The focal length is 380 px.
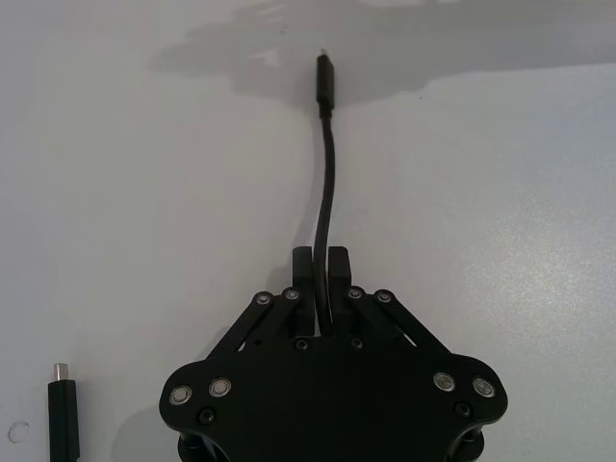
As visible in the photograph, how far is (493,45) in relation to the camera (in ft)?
0.706

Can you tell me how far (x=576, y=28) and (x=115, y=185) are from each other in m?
0.272

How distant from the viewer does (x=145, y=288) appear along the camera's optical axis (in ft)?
0.426

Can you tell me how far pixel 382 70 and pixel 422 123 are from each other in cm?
3.9

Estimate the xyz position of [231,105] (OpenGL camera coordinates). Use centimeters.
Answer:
(-3.7, 5.6, -17.7)

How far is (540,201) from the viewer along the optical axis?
167mm

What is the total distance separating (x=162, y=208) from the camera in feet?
0.479

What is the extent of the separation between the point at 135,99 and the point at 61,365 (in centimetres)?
11.7

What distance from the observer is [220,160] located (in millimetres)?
161

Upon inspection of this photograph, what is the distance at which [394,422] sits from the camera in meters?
0.077

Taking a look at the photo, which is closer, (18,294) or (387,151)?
(18,294)

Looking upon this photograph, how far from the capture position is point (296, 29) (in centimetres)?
21.0

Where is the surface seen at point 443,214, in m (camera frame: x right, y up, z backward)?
(0.056, 0.005, -0.157)

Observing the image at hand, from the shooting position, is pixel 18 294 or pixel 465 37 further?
pixel 465 37

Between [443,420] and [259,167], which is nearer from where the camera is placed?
[443,420]

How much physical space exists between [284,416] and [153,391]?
5.6 centimetres

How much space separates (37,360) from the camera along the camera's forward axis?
115mm

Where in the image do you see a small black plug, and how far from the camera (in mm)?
[326, 81], 179 mm
